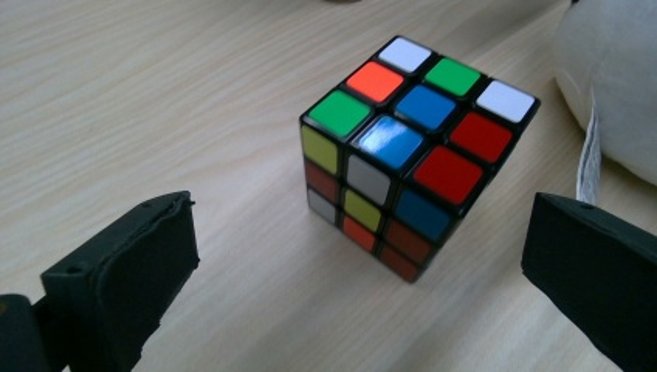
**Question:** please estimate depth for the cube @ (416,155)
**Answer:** About 3.7 inches

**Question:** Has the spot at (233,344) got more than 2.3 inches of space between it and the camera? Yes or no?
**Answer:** Yes

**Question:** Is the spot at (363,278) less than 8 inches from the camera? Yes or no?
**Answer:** Yes

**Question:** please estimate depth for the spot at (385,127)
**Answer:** About 3.9 inches

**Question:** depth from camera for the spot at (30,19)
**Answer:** About 9.1 inches

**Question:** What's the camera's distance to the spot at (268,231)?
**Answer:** About 5.7 inches

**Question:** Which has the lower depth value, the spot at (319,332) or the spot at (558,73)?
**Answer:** The spot at (319,332)

